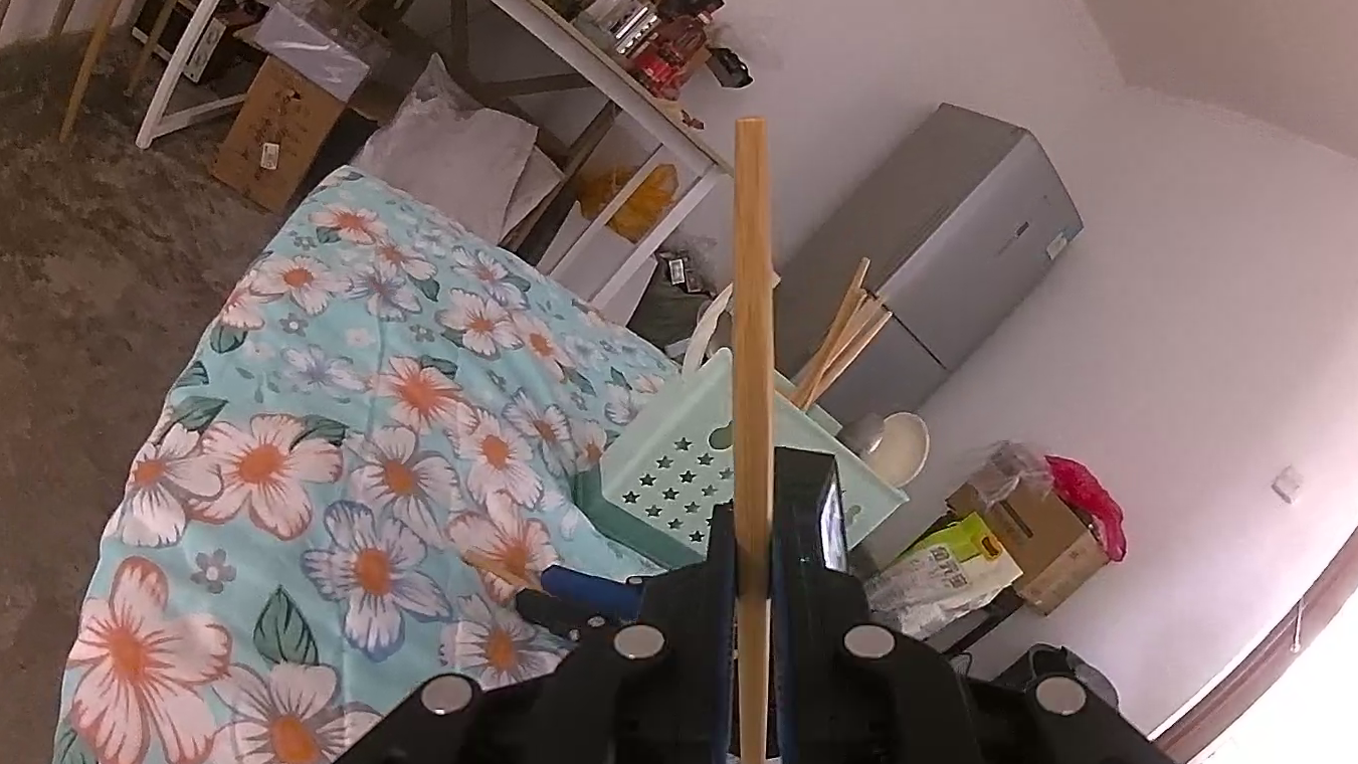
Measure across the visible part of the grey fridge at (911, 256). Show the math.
True span ≈ 85.3 cm
Edge pixels: (848, 195), (993, 334)
Span in the image = √((993 − 848)² + (334 − 195)²) = 201 px
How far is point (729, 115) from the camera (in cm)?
229.9
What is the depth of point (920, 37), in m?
2.355
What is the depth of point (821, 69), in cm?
231.9
